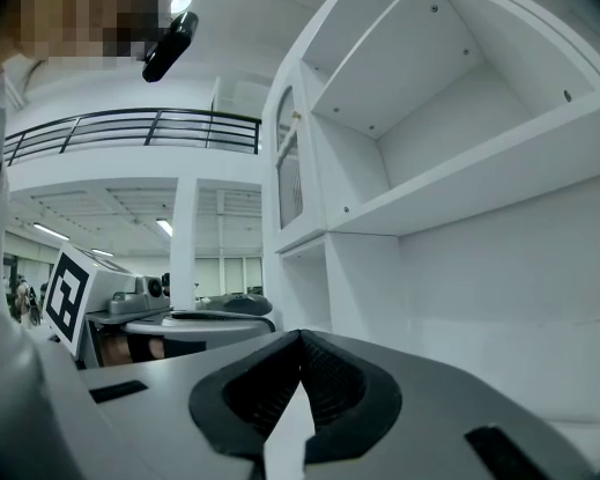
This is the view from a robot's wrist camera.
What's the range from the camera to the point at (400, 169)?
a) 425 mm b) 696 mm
a
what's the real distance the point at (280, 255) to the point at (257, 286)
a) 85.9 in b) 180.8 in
b
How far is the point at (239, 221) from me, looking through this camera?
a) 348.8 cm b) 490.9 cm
a
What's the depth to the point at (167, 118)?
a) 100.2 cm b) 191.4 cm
b
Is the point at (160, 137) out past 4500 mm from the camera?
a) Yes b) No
b
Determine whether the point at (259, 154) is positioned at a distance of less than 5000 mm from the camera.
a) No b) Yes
b
